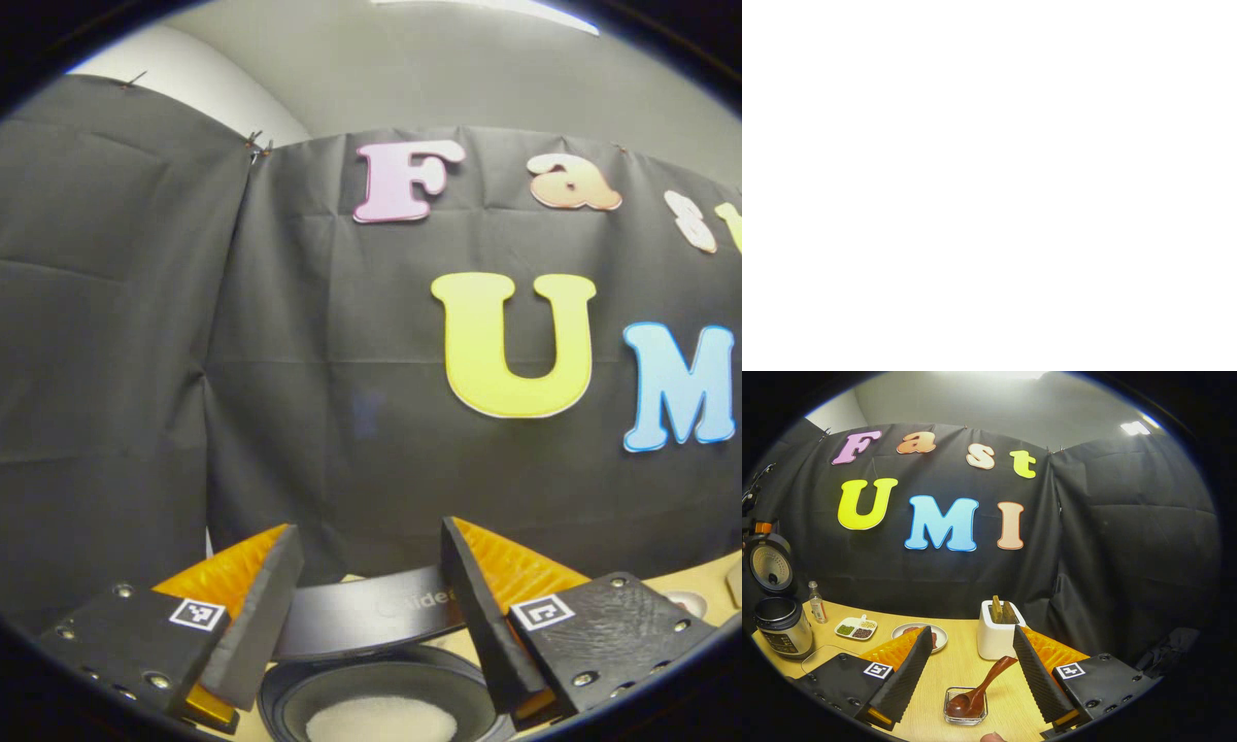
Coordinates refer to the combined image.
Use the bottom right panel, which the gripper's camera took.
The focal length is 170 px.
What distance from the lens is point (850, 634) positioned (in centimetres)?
37.3

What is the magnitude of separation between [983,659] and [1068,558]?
78.9cm

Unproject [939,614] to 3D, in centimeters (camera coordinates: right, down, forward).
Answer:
(-27.0, 35.5, 81.6)

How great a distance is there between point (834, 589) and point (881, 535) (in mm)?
477

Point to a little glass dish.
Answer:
[964,721]

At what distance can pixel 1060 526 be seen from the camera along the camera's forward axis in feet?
3.27

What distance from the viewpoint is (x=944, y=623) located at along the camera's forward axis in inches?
25.72

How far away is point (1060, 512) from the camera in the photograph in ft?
3.35

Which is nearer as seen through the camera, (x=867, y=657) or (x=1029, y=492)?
(x=867, y=657)

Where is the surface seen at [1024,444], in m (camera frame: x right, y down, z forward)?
(0.296, -0.979, 0.979)

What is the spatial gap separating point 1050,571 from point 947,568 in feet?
1.99

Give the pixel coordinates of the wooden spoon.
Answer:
[978,690]

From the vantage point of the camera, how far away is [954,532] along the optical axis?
32.59 inches

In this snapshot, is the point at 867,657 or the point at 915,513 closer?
the point at 867,657

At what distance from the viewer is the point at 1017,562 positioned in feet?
3.10

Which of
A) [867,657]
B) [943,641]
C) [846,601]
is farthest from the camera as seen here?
[846,601]

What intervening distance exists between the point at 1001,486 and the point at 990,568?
21.94 inches

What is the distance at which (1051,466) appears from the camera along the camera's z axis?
1.07m

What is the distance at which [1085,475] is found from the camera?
84.3 centimetres
